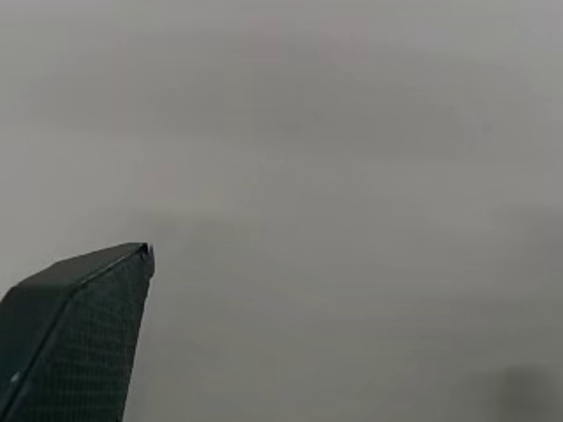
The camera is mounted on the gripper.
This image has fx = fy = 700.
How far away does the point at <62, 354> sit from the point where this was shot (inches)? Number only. 2.8
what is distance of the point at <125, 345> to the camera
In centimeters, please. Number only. 9.2
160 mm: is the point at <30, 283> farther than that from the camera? No
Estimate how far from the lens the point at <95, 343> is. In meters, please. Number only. 0.080
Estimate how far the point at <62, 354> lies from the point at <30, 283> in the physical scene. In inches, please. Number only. 0.4
